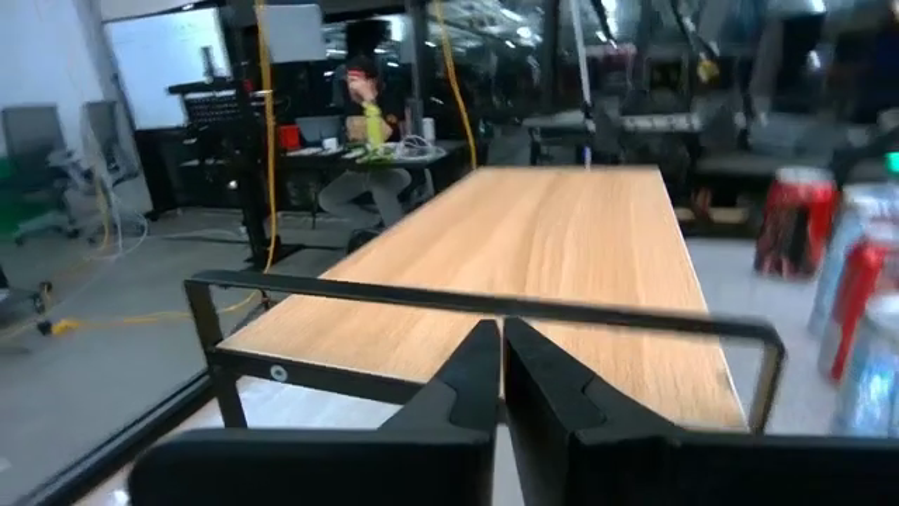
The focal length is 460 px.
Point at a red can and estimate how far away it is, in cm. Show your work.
Location: (804, 198)
Edges: (784, 275), (810, 167)
Apparent size = sqrt((810 - 784)^2 + (275 - 167)^2) = 111 px
Real size ≈ 12.7 cm
Distance from the camera = focal length * real size / apparent size = 460 * 12.7 / 111 = 52.6 cm
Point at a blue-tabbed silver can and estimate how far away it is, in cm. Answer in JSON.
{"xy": [865, 415], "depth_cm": 21.5}
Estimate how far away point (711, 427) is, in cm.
12.5
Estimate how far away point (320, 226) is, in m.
3.796
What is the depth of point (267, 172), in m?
2.550
